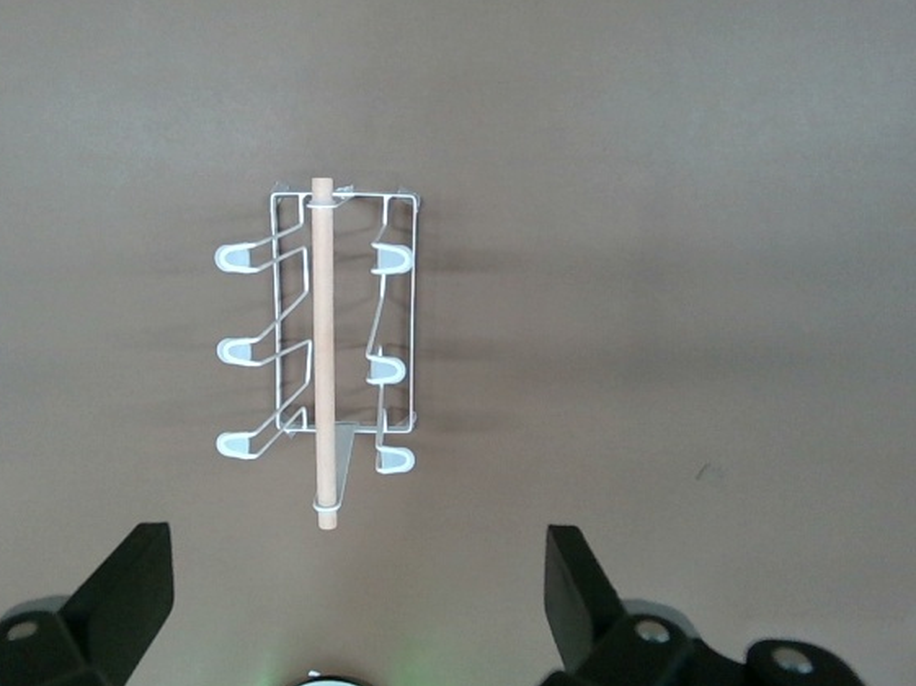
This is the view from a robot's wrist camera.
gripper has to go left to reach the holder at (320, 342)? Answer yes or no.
yes
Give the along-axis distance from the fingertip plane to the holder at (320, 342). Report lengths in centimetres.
26.5 centimetres
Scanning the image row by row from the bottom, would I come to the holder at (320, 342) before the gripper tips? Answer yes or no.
no
